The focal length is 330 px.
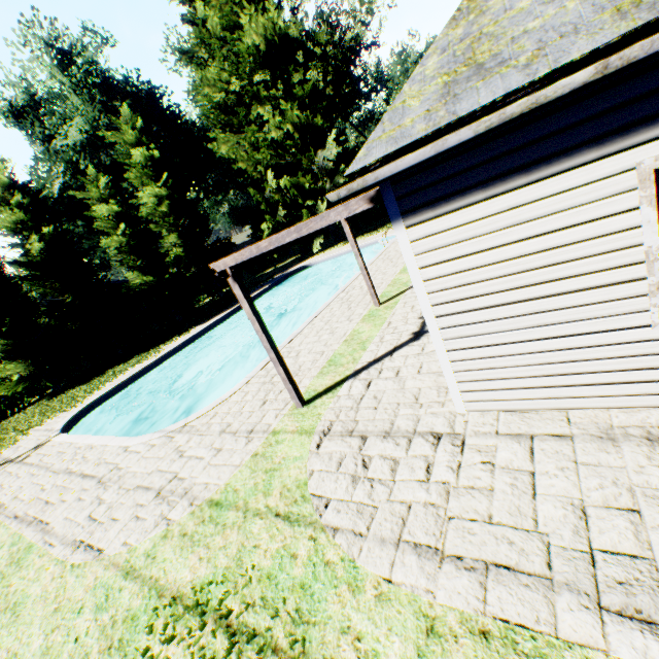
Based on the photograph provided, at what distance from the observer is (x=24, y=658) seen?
156 inches

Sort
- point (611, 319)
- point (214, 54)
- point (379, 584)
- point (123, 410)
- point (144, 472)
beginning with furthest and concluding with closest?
1. point (214, 54)
2. point (123, 410)
3. point (144, 472)
4. point (611, 319)
5. point (379, 584)

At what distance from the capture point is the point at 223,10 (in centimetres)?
2492

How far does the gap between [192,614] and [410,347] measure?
5.42 meters

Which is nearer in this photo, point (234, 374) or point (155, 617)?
point (155, 617)

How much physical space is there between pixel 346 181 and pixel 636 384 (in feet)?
93.4

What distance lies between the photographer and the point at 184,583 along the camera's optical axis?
3.99m

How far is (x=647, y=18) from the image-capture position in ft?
7.21

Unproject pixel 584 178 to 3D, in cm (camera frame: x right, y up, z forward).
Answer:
(224, 133, 290)

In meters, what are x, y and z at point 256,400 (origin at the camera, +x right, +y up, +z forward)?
(-1.71, -1.66, 7.77)

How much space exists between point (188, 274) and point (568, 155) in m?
31.4

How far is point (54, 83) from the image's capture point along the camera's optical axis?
2862 cm

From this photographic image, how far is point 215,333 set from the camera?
20312 mm

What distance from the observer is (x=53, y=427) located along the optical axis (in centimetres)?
1319

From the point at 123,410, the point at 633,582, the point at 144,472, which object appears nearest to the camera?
the point at 633,582

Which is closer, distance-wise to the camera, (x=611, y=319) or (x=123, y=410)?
(x=611, y=319)

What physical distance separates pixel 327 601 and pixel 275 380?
18.2 feet

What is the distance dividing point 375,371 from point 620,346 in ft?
13.0

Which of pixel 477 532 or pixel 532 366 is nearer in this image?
pixel 477 532

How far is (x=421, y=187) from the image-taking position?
11.5 ft

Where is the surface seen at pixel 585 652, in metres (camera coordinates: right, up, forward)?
(1.71, -2.15, 2.20)

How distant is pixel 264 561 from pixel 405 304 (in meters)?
7.23

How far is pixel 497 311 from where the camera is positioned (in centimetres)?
378
